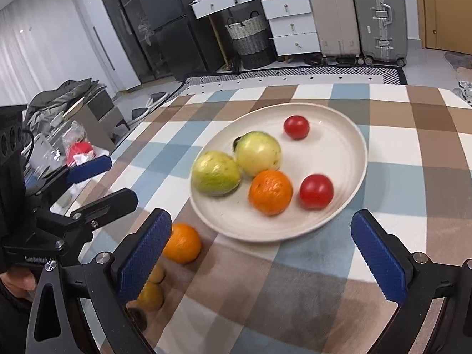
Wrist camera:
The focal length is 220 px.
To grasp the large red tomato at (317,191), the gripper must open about 3.0 centimetres.
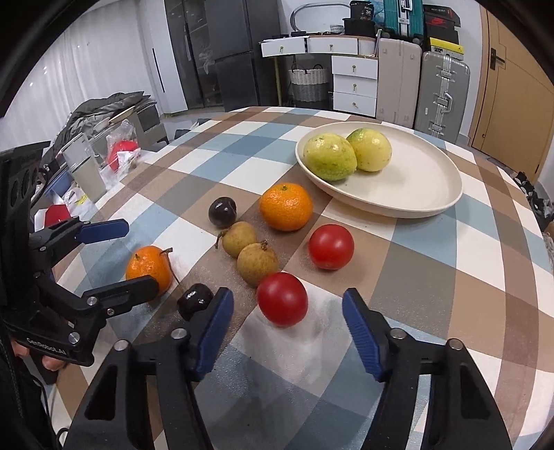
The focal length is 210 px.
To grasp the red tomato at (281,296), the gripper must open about 2.7 centimetres.
